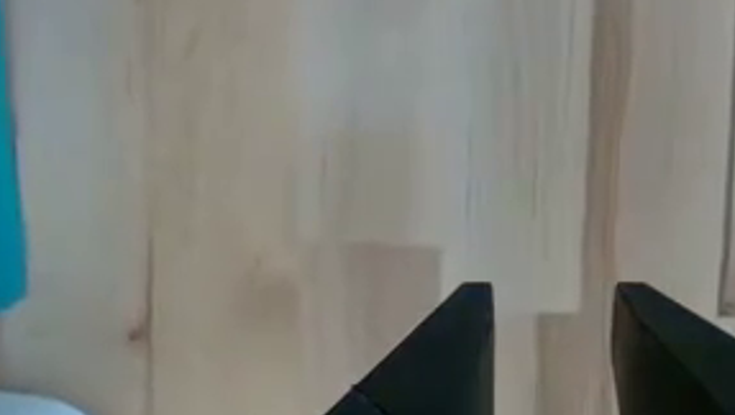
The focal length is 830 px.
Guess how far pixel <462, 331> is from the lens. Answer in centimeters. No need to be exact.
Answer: approx. 9 centimeters
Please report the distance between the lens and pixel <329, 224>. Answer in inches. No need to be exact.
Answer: approx. 10 inches
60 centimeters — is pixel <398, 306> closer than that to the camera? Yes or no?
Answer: yes
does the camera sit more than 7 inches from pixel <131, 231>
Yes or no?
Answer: yes
